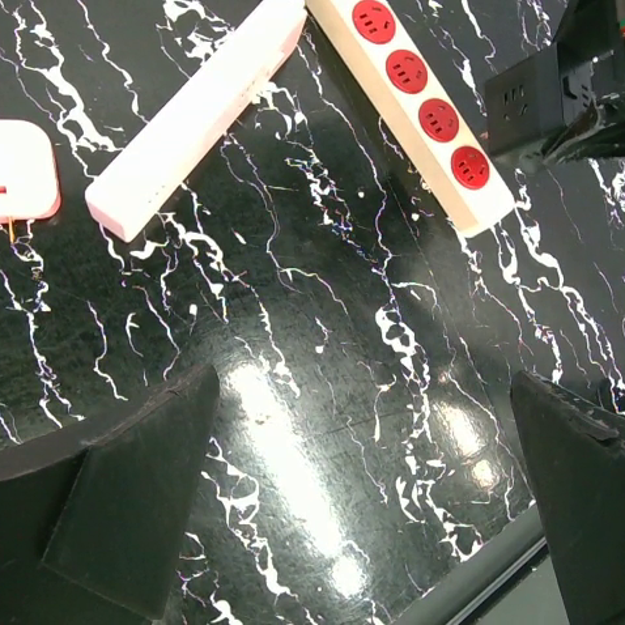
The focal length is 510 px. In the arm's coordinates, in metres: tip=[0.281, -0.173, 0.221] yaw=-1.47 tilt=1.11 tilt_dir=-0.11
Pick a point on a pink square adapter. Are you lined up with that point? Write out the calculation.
Pink square adapter: pixel (5, 181)
Where the gripper would land if it went straight down: (238, 402)
Error right in the image ≈ -0.143 m
Error up in the image ≈ 0.120 m
Image right, in the arm's axes = (cos(yaw), sin(yaw)) = (cos(-1.47), sin(-1.47)) = (0.101, -0.995)
Image up, in the arm's axes = (-sin(yaw), cos(yaw)) = (0.995, 0.101)
Move = error right * image right + error up * image up = -0.143 * (0.101, -0.995) + 0.120 * (0.995, 0.101) = (0.105, 0.154) m
Goal = tip + move = (0.281, -0.173) + (0.105, 0.154) = (0.386, -0.019) m
Length of the move = sqrt(0.105^2 + 0.154^2) = 0.186 m
Lined up (within 0.02 m)? 0.186 >= 0.02, so no
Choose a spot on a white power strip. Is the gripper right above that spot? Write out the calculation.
White power strip: pixel (365, 30)
Where the gripper would land if it went straight down: (238, 402)
Error right in the image ≈ 0.070 m
Error up in the image ≈ 0.280 m
Image right, in the arm's axes = (cos(yaw), sin(yaw)) = (cos(-1.47), sin(-1.47)) = (0.101, -0.995)
Image up, in the arm's axes = (-sin(yaw), cos(yaw)) = (0.995, 0.101)
Move = error right * image right + error up * image up = 0.070 * (0.101, -0.995) + 0.280 * (0.995, 0.101) = (0.286, -0.041) m
Goal = tip + move = (0.281, -0.173) + (0.286, -0.041) = (0.567, -0.214) m
Length of the move = sqrt(0.286^2 + (-0.041)^2) = 0.289 m
Lined up (within 0.02 m)? 0.289 >= 0.02, so no
